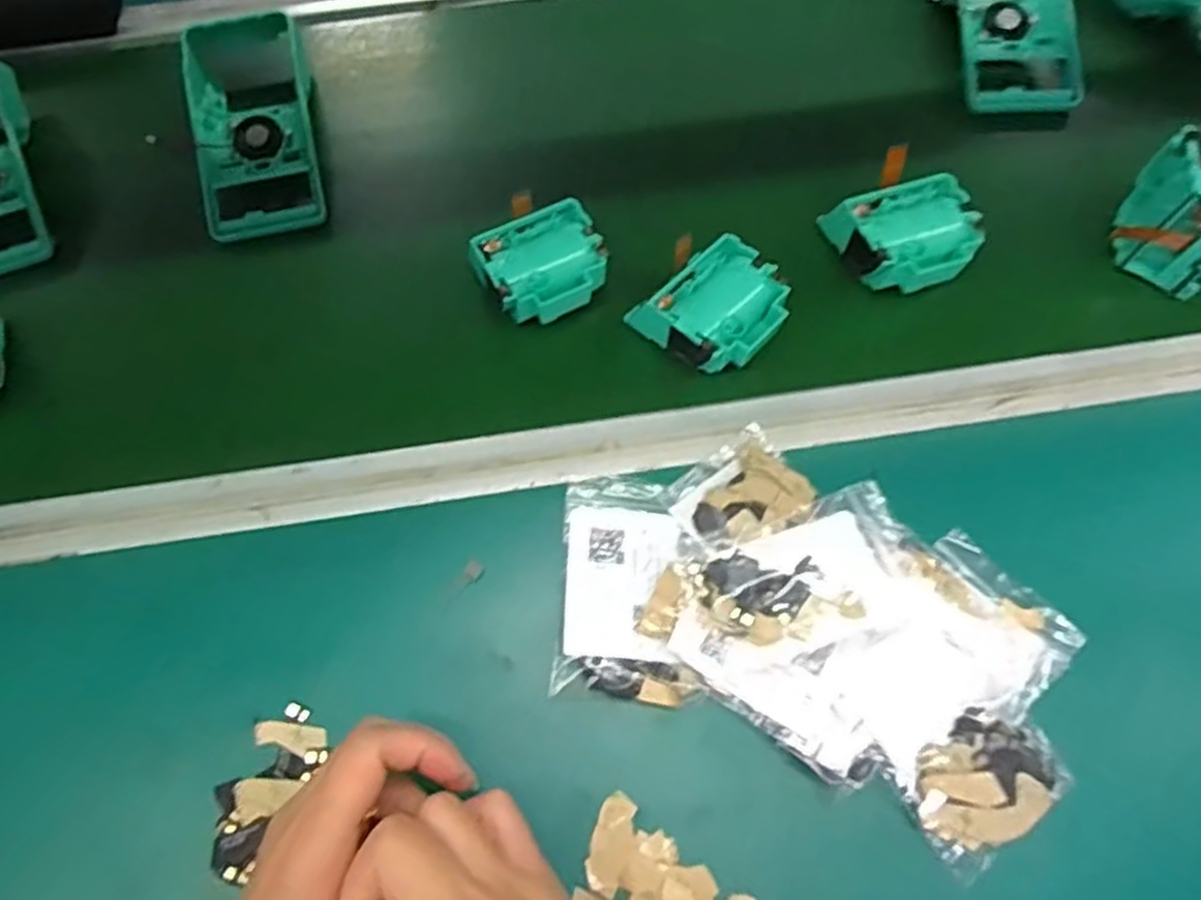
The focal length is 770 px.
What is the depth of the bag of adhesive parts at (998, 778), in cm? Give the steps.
Endpoints: (923, 830), (1042, 734)
True size ≈ 7.3 cm
Size in the image = √((1042 − 923)² + (830 − 734)²) = 153 px
Distance = focal length × true size ÷ size in the image = 770 × 7.3 ÷ 153 = 36.7 cm
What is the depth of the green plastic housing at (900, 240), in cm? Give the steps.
Endpoints: (840, 259), (980, 212)
True size ≈ 9.4 cm
Size in the image = √((980 − 840)² + (259 − 212)²) = 148 px
Distance = focal length × true size ÷ size in the image = 770 × 9.4 ÷ 148 = 48.9 cm
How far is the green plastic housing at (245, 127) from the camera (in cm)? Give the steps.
Endpoints: (236, 18), (272, 236)
True size ≈ 15.8 cm
Size in the image = √((272 − 236)² + (236 − 18)²) = 221 px
Distance = focal length × true size ÷ size in the image = 770 × 15.8 ÷ 221 = 55.0 cm
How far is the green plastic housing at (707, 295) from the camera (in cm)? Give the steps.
Endpoints: (661, 349), (758, 252)
True size ≈ 8.4 cm
Size in the image = √((758 − 661)² + (349 − 252)²) = 137 px
Distance = focal length × true size ÷ size in the image = 770 × 8.4 ÷ 137 = 47.2 cm
